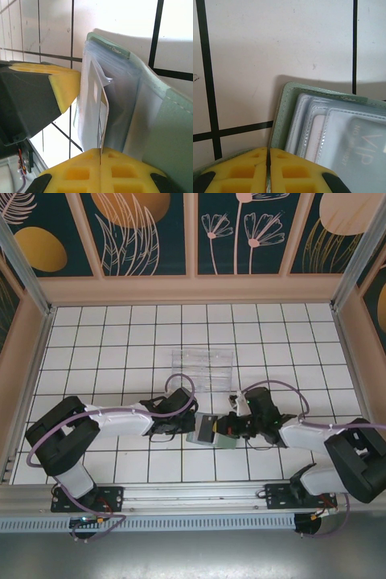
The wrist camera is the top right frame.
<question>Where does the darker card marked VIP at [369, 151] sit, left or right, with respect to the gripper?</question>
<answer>right</answer>
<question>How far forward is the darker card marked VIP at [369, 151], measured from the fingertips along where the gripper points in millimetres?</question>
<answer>16 mm</answer>
